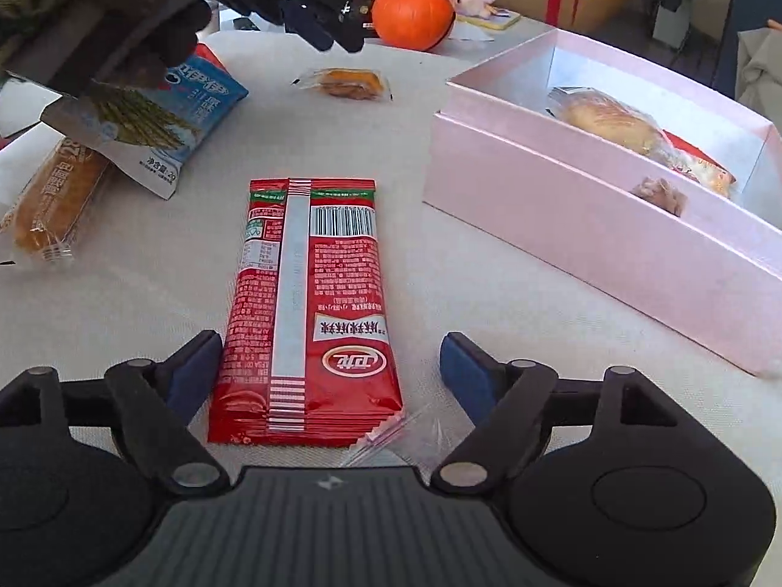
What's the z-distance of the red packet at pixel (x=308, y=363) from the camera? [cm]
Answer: 14.9cm
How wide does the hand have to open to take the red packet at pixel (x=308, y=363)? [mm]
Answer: 57mm
